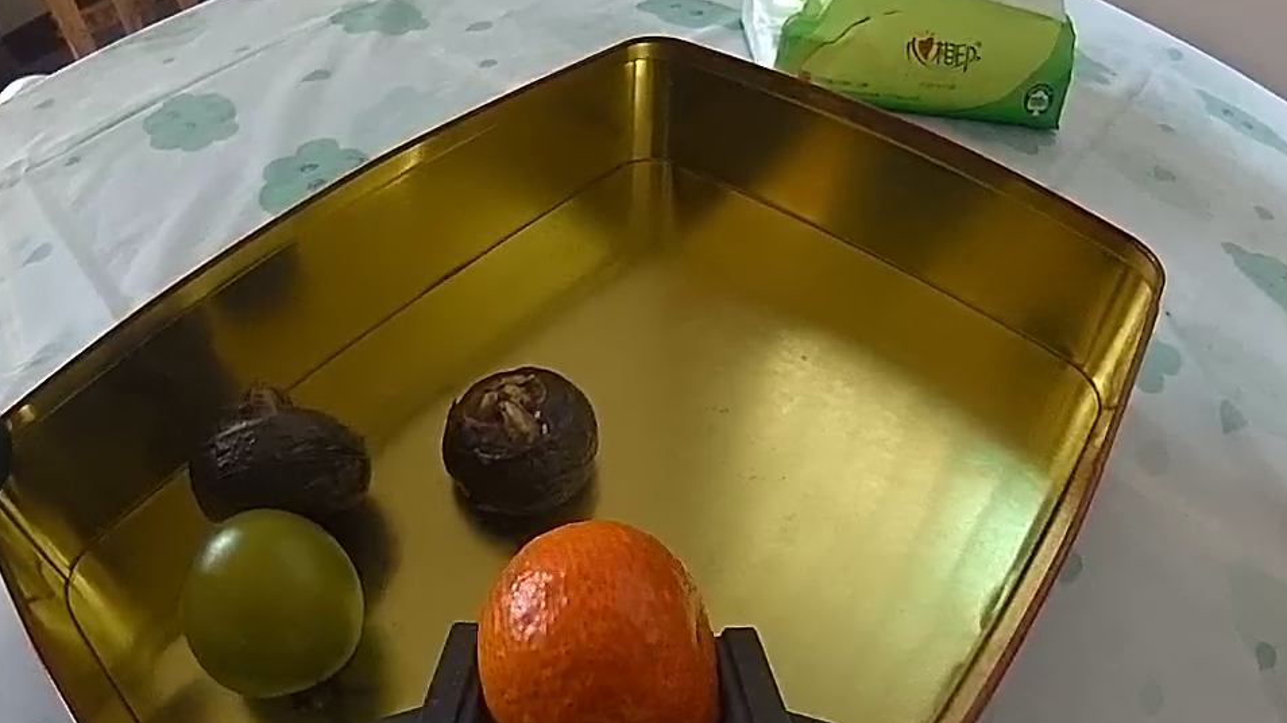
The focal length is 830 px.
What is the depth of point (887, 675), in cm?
16.0
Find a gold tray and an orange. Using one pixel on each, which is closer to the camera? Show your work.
Gold tray: at (853, 356), depth ≈ 21.8 cm
Orange: at (591, 637), depth ≈ 9.7 cm
Compare the depths: 9.7 < 21.8
Closer: orange
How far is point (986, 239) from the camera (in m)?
0.21
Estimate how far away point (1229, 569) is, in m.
0.17
